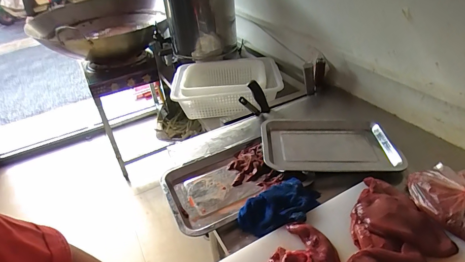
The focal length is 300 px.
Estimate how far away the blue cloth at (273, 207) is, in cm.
58.5
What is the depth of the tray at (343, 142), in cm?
74.2
